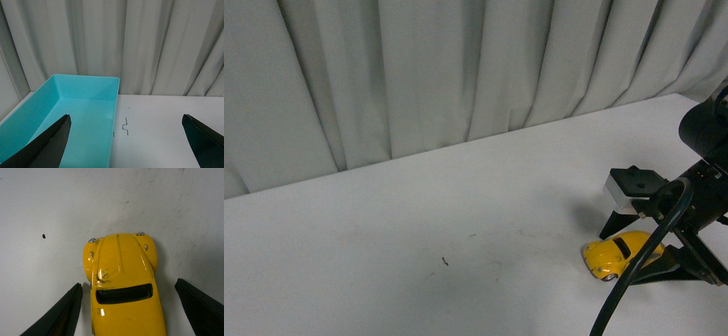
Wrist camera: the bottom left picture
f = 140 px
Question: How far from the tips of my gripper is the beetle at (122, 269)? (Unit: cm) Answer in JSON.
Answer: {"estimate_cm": 2.2}

